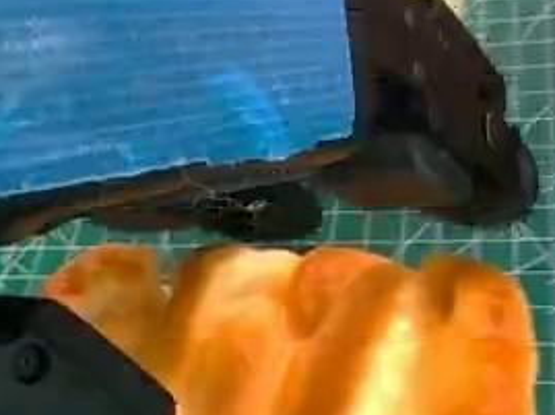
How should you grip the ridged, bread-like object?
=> Gently, without squashing it
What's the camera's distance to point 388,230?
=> 21.5 centimeters
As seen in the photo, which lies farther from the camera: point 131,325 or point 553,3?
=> point 553,3
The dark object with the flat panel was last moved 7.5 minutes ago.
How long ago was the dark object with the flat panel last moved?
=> It was last moved 7.5 minutes ago.
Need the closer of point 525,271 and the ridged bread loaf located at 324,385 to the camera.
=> the ridged bread loaf located at 324,385
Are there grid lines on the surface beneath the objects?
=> Yes, there are
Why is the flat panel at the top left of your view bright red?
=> It's blue, not red
